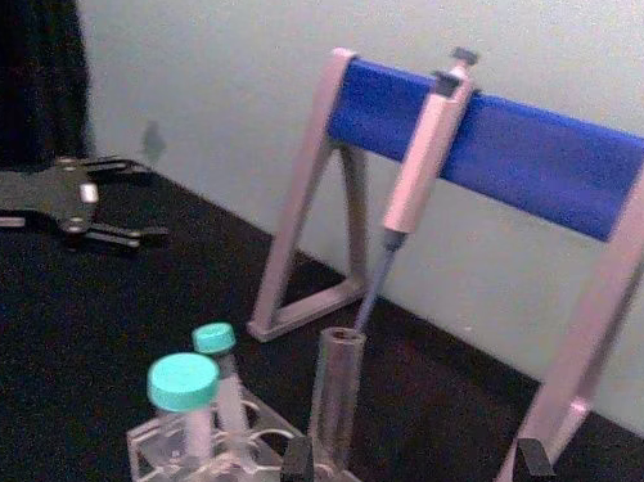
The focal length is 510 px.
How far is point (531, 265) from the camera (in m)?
0.508
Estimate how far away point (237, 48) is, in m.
0.663
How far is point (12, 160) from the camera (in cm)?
94.0
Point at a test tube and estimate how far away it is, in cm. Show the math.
Position in the image: (181, 377)
Edge pixels: (183, 354), (183, 467)
Span in the image = 467 - 354 = 113 px
Physical span ≈ 6.4 cm
Distance = focal length * physical span / span in the image = 510 * 6.4 / 113 = 28.9 cm
